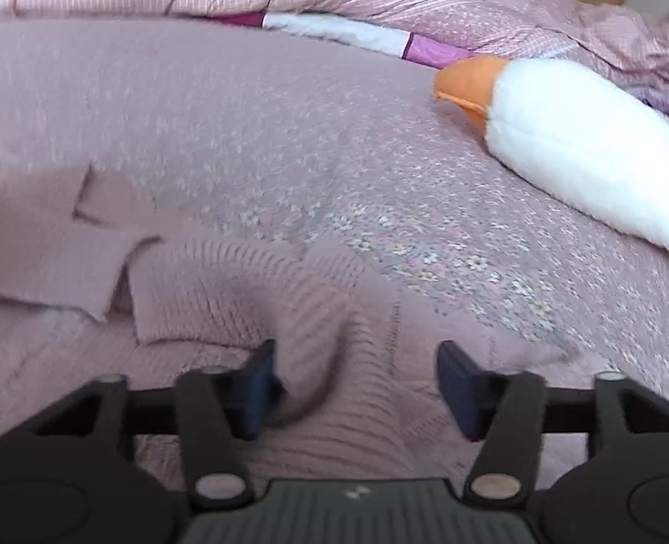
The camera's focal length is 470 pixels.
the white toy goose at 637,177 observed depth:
33 cm
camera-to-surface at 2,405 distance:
13 cm
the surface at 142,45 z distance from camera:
58 cm
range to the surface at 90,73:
45 cm
